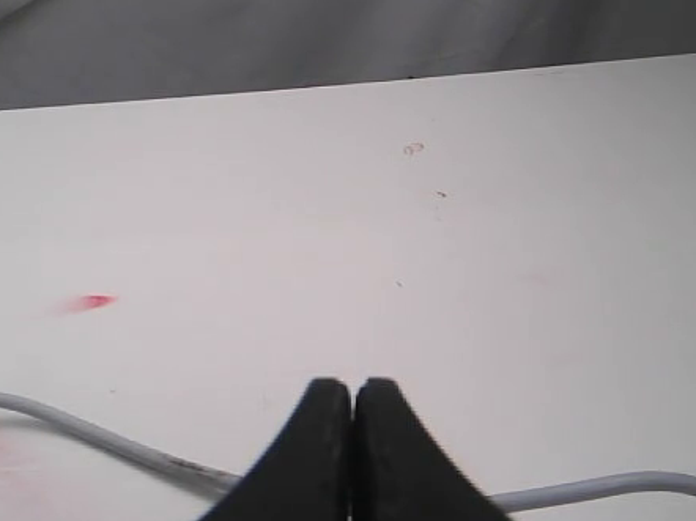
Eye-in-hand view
Operator: What's the 3D distance pixel column 386, row 180 to pixel column 298, row 106? Reply in plain English.
Robot: Looks like 144 millimeters.
Operator: Depth of pixel column 389, row 224 minus depth of pixel column 8, row 466? Reply in plain English.
Robot: About 136 millimeters.
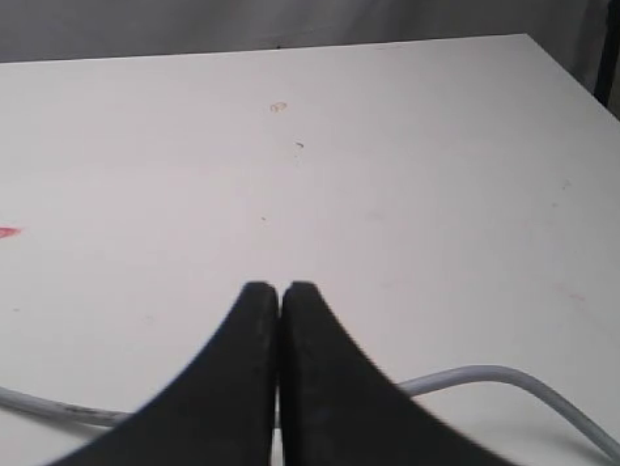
Operator: What's the 3D distance pixel column 111, row 274 to pixel column 135, row 257? Reply in plain English.
Robot: Looks like 19 millimeters.
Operator: Depth of pixel column 589, row 170 minus depth of pixel column 404, row 318? Reply in plain English.
Robot: About 117 millimeters.
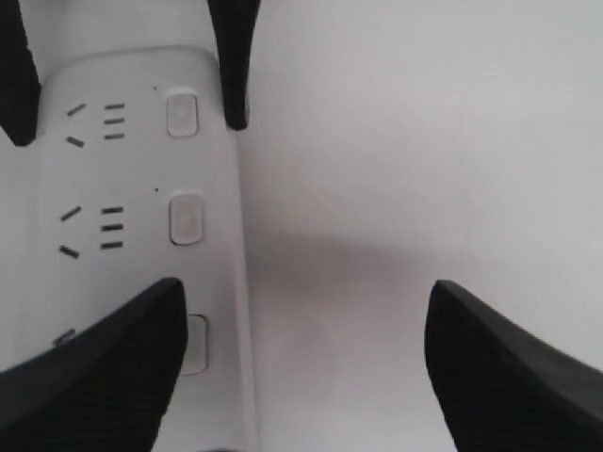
Operator: What's the 3D distance pixel column 597, row 18 to pixel column 425, row 93? Reply in plain English.
Robot: Looks like 86 millimeters.
Operator: Depth of pixel column 407, row 101 minus depth of pixel column 153, row 151? Reply in plain English.
Robot: About 28 millimeters.
